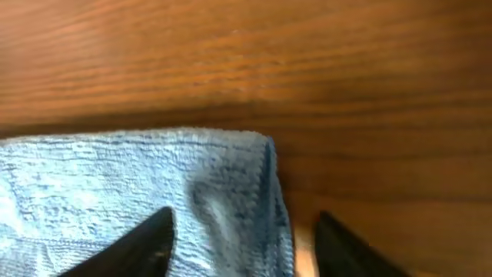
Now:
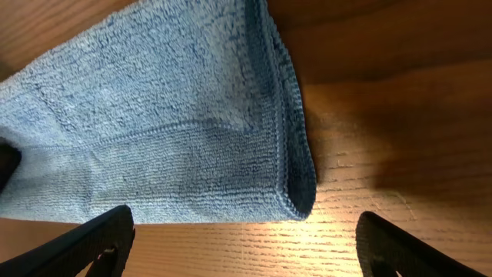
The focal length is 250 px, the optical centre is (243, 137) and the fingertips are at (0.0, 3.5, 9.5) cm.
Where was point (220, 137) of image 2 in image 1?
out of view
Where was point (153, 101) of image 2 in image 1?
[135, 221]
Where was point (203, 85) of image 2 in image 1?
[194, 227]
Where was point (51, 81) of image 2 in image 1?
[28, 167]
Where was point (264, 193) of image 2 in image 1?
out of view
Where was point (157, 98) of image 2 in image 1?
[140, 219]
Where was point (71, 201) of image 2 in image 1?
out of view
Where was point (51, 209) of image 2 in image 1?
out of view
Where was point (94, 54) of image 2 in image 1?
[88, 162]
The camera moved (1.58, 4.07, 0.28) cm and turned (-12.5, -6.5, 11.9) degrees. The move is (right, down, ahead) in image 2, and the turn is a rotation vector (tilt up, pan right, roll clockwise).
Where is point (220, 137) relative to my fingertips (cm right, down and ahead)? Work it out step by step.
Match in image 1: out of view, so can't triangulate
Estimated depth ≈ 11.7 cm
Right of the camera = (x − centre x) × depth ÷ focal length = (220 − 243) × 11.7 ÷ 250 = -1.1 cm
Down from the camera = (y − centre y) × depth ÷ focal length = (137 − 137) × 11.7 ÷ 250 = 0.0 cm
From the fingertips = (right, down, depth) − fingertips = (-1.1, 0.0, 11.7) − (0.0, 3.5, 9.5) = (-1.1, -3.5, 2.2) cm
Between the fingers? no
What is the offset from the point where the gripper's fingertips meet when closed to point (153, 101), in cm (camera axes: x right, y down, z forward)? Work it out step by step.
Match in image 1: (135, 221)
Lens distortion: small
Without the rotation = (135, 221) rotated by (12.5, 6.5, -11.9) degrees = (184, 178)
Parallax in y = 178 − 101 = 77 px
Pixels from centre = 178 − 137 = 41 px
Depth = (focal length × move down − pixels from centre × move ahead) ÷ parallax = (250 × 4.07 − 41 × 0.28) ÷ 77 = (1017.5 − 11.48) ÷ 77 = 1006.02 ÷ 77 = 13.1 cm
Right of the camera = (x − centre x) × depth ÷ focal length = (153 − 243) × 13.1 ÷ 250 = -4.7 cm
Down from the camera = (y − centre y) × depth ÷ focal length = (101 − 137) × 13.1 ÷ 250 = -1.9 cm
From the fingertips = (right, down, depth) − fingertips = (-4.7, -1.9, 13.1) − (0.0, 3.5, 9.5) = (-4.7, -5.4, 3.6) cm
Between the fingers? no
